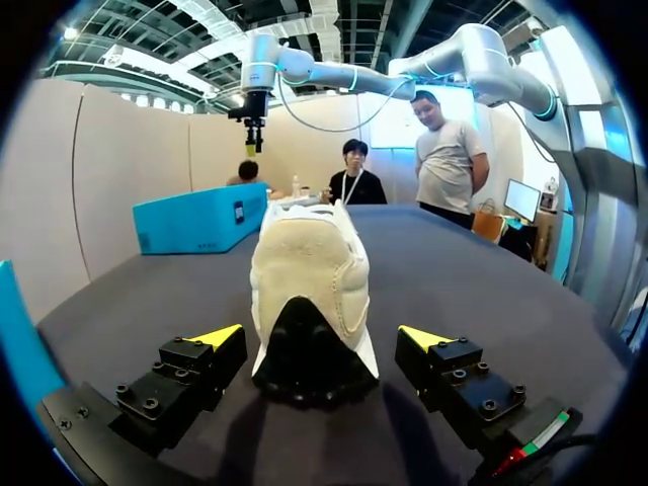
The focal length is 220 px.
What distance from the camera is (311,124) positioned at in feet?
7.095

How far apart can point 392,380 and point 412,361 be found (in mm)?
64

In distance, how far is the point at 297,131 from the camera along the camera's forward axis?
2.235 meters

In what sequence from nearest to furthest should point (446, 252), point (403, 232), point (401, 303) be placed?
point (401, 303)
point (446, 252)
point (403, 232)

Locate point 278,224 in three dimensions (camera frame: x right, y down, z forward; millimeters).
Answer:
(-21, -12, 103)

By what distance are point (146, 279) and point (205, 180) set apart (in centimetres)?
235.4

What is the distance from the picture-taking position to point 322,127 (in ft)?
7.006

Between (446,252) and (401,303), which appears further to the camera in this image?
(446,252)

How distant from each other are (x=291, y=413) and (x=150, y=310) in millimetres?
241

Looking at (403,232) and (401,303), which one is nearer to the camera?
(401,303)

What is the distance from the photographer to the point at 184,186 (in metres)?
2.003

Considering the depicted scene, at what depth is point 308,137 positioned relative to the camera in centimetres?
221.3

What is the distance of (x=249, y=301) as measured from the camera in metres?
0.251

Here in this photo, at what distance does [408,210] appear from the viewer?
879 mm

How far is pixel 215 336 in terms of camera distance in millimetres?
86

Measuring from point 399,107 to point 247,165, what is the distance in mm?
1549

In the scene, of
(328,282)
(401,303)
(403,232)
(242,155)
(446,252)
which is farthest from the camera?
(242,155)

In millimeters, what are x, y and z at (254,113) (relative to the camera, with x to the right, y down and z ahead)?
(-182, -361, 476)

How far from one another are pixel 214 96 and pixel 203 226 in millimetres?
5732

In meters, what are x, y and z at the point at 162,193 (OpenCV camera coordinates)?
(-1.638, -0.554, 1.701)

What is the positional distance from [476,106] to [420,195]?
1498 mm

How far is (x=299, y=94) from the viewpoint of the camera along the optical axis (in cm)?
490.8
